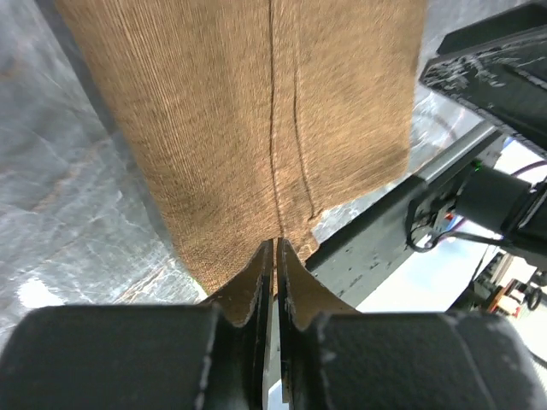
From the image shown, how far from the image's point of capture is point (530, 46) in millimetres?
139

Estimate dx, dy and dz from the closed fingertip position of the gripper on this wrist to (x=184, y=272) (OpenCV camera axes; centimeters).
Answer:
(-4.5, 1.4, 1.7)

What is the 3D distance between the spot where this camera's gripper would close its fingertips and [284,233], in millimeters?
41

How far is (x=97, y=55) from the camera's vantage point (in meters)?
0.095

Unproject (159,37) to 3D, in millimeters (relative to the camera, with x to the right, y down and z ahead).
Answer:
(-36, -51, 99)

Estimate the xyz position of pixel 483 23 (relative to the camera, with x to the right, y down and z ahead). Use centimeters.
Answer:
(11.4, -10.2, 18.4)

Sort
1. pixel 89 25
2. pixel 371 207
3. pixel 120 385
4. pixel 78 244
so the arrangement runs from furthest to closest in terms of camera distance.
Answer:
1. pixel 371 207
2. pixel 78 244
3. pixel 89 25
4. pixel 120 385

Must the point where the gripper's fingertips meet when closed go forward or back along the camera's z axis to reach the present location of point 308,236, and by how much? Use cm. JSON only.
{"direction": "forward", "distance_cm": 6.0}

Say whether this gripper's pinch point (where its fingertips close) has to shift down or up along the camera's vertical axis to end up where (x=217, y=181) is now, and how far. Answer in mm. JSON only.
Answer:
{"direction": "up", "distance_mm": 29}

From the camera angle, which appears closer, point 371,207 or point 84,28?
point 84,28

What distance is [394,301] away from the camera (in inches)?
17.81

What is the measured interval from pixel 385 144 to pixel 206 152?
0.123 metres

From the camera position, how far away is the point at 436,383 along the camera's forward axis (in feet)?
0.096

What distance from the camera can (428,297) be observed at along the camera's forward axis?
1.914ft

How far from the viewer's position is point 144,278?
15.2 cm

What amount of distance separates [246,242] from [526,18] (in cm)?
18.4

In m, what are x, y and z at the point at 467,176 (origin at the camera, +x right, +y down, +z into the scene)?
(0.202, -0.032, 0.356)

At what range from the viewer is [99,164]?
0.114 m

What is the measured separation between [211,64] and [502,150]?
44.2 centimetres

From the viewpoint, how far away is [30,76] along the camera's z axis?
0.091 m

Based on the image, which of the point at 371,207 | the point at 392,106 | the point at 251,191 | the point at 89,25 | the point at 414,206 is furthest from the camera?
the point at 414,206

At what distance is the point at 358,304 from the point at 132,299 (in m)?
0.261

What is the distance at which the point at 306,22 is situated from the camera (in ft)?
0.450

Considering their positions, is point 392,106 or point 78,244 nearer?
point 78,244

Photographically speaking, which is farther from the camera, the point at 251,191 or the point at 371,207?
the point at 371,207

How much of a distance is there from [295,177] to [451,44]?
121mm

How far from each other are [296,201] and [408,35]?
0.354ft
